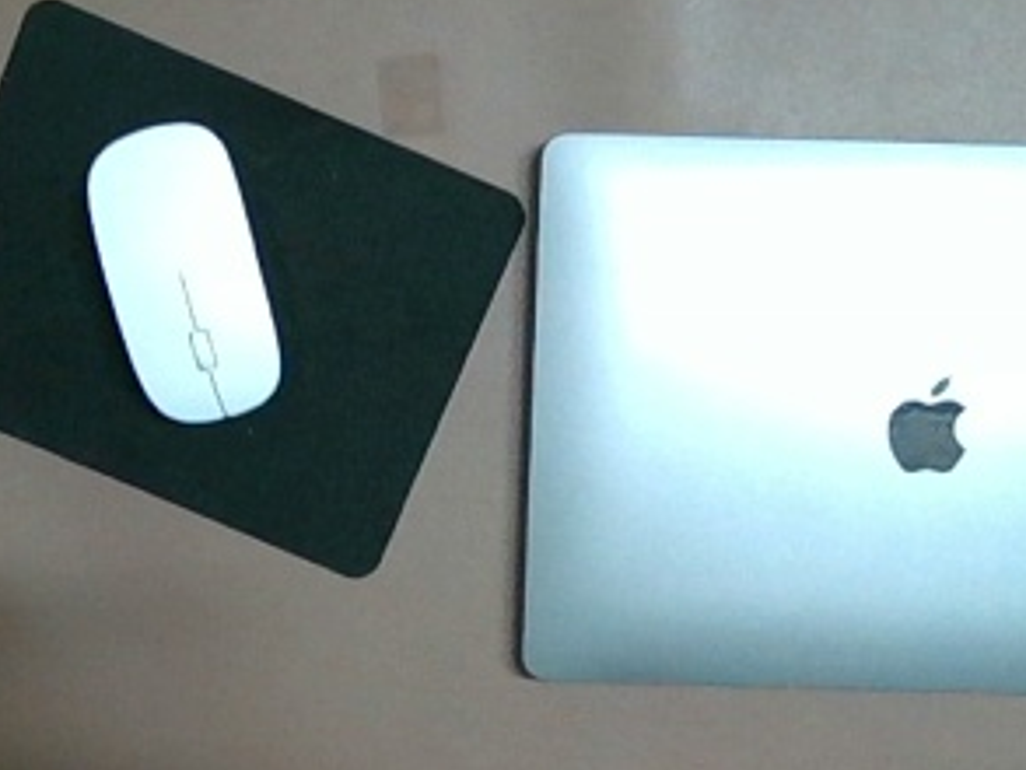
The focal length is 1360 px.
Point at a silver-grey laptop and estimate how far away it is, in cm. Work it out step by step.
Position in the image: (901, 418)
Opposite edges: (925, 686), (939, 147)
Apparent size = sqrt((939 - 925)**2 + (686 - 147)**2) = 539 px
Physical size ~ 20.7 cm
Distance = focal length * physical size / apparent size = 1360 * 20.7 / 539 = 52.2 cm
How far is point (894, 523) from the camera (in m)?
0.528
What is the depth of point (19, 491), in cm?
54.2
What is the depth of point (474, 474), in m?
0.536
